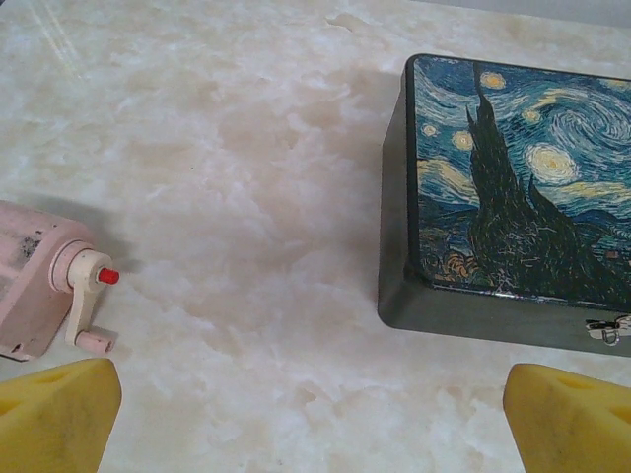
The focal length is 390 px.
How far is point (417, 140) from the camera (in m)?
0.23
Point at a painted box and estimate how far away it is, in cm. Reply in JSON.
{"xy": [507, 176], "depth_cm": 22.6}
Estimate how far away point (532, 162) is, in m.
0.23
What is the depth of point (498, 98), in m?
0.26
